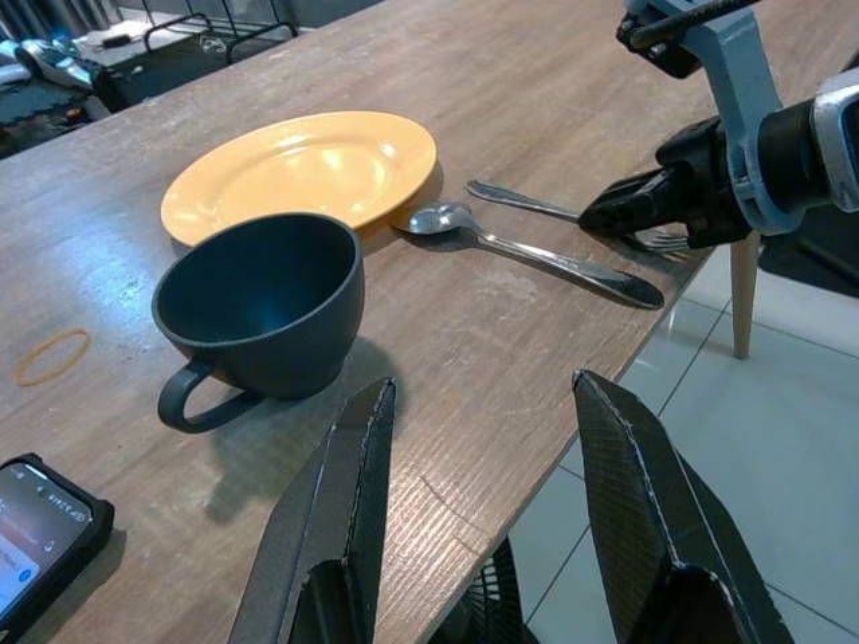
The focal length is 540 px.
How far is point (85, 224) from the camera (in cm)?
43.2
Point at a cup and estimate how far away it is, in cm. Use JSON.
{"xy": [262, 302], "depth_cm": 28.4}
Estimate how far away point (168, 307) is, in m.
0.24
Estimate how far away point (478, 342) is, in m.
0.28
